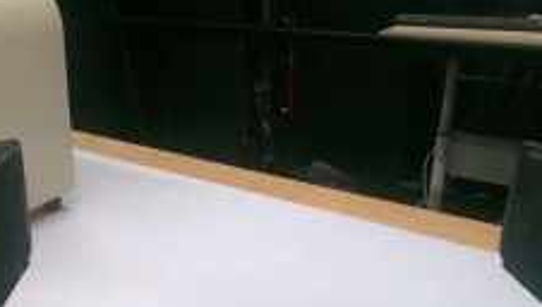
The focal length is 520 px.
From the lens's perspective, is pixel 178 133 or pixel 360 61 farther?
pixel 360 61

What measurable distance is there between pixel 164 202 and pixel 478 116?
1738mm

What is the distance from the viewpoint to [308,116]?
7.754 ft

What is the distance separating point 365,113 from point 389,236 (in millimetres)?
1704

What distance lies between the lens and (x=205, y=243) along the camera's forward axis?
440 millimetres

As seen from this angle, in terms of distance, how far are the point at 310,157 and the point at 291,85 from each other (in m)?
0.337

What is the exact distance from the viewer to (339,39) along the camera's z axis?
4.171ft

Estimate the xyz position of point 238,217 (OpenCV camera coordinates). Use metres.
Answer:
(-0.031, 0.059, 0.491)

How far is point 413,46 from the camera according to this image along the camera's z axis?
1.200m

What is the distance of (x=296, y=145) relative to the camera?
8.046ft

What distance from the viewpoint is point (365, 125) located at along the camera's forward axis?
2.155 m

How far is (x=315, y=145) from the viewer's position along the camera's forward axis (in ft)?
7.766

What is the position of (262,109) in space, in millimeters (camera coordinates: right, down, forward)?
(-40, -187, 2190)

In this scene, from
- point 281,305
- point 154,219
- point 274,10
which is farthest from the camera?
point 274,10

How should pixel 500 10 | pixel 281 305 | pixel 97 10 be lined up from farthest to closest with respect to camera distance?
pixel 500 10 → pixel 97 10 → pixel 281 305

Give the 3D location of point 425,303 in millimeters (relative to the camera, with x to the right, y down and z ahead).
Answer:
(105, 103, 380)

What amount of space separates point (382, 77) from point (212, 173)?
5.052 ft

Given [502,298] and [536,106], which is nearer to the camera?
[502,298]

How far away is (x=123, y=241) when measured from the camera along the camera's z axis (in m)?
0.432

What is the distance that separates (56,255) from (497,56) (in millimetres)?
1012

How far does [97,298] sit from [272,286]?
12.4 cm

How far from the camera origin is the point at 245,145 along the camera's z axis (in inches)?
82.07

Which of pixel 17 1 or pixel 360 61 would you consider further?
pixel 360 61
